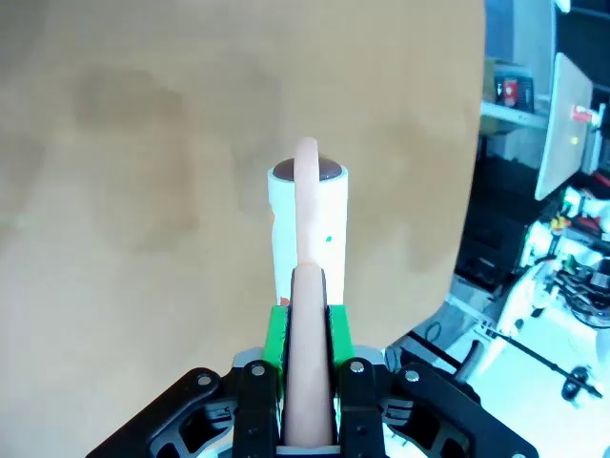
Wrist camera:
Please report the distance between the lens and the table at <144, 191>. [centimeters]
23.2 centimeters.
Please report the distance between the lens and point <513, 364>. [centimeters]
247.8 centimeters.
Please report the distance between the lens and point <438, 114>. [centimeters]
41.3 centimeters.
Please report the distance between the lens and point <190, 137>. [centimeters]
23.7 centimeters.
